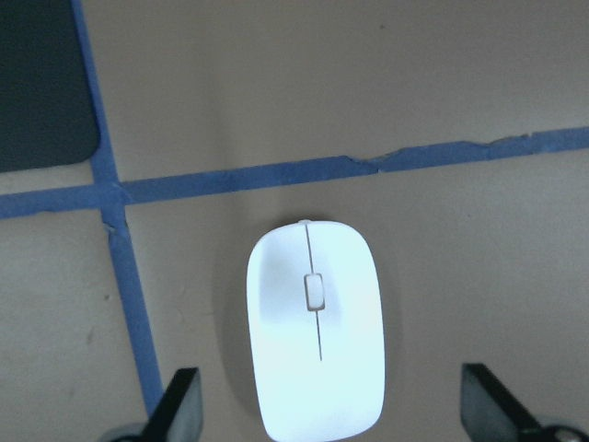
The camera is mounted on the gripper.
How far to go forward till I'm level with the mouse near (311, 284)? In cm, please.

2.1

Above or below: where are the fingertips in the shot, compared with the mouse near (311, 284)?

below

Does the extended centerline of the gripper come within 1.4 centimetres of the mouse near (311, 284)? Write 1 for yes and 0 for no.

0

